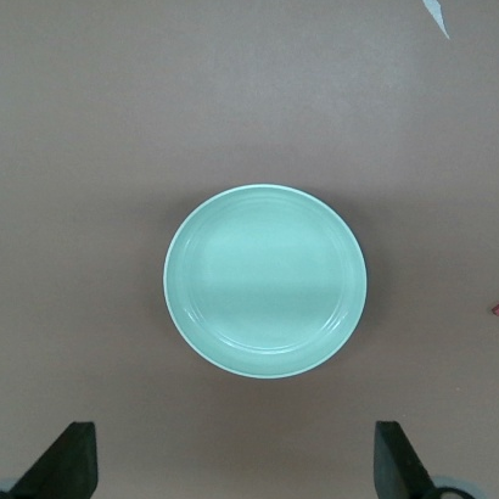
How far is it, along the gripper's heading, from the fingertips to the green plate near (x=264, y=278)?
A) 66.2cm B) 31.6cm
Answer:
B
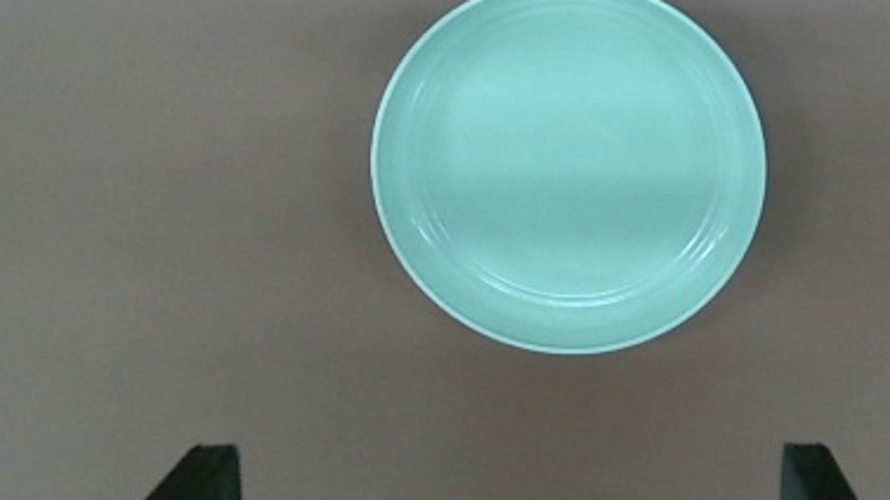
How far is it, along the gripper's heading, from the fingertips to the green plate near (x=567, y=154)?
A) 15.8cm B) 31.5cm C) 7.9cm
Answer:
B
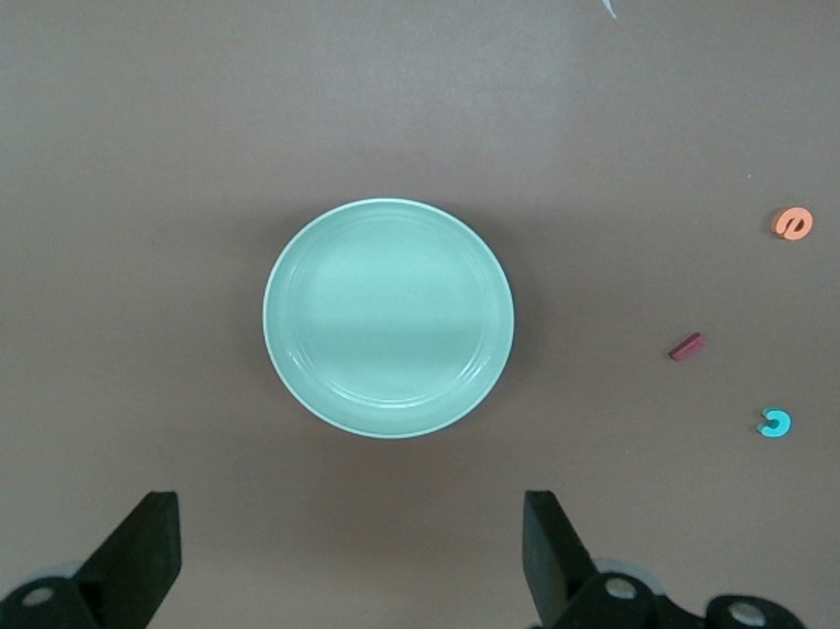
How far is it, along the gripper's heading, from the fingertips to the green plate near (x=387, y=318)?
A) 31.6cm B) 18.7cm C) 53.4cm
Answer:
A
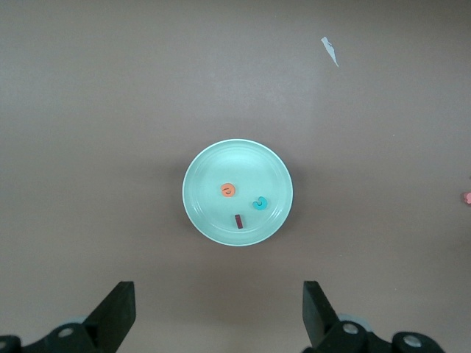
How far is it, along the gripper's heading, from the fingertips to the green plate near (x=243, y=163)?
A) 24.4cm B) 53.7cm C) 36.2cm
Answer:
C
